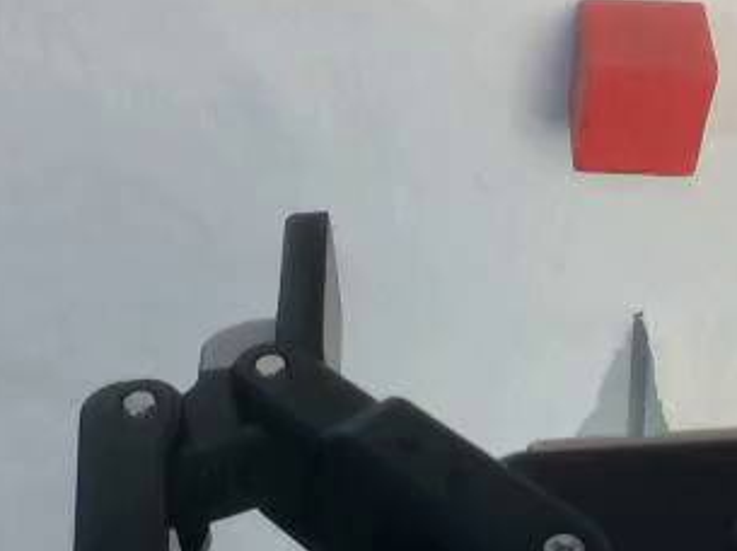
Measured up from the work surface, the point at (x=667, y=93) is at 5.2 cm.
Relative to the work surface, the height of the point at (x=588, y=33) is 2.6 cm.
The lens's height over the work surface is 53.0 cm.
